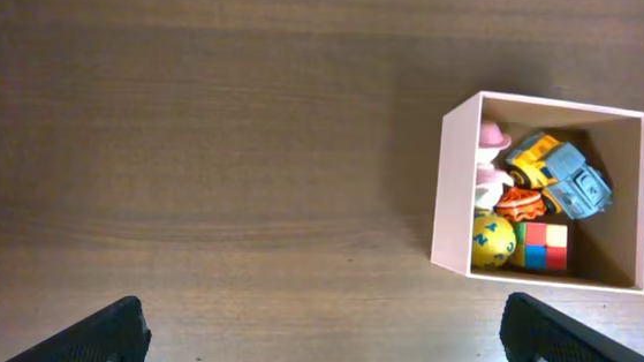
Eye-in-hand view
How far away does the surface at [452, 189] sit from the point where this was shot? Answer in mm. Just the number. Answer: 420
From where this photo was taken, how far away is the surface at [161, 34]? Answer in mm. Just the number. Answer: 476
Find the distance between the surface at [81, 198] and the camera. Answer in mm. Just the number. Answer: 453
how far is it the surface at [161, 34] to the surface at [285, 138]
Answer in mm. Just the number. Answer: 206
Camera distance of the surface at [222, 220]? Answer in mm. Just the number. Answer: 457
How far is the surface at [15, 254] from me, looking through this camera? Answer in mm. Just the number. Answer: 444
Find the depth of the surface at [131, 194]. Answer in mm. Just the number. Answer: 456
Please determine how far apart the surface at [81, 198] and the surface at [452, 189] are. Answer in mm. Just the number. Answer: 439
